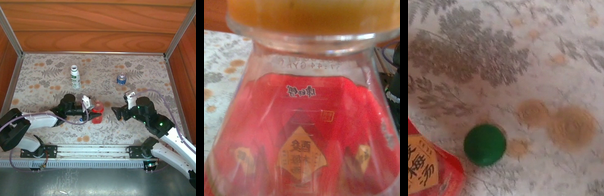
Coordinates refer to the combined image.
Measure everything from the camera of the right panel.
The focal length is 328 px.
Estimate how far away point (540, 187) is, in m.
0.287
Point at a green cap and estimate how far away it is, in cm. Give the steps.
Pixel: (485, 144)
Opposite edges: (470, 159), (500, 129)
Size in the image = sqrt((500 - 470)**2 + (159 - 129)**2) = 42 px
Real size ~ 4.1 cm
Depth = focal length * real size / size in the image = 328 * 4.1 / 42 = 32.0 cm
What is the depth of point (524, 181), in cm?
29.2
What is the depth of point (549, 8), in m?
0.389
